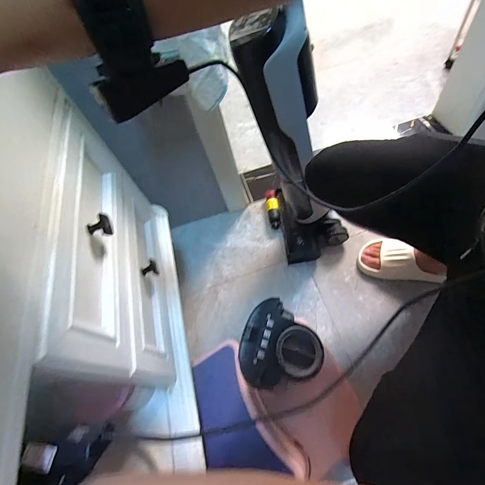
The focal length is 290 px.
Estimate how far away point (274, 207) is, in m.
0.958
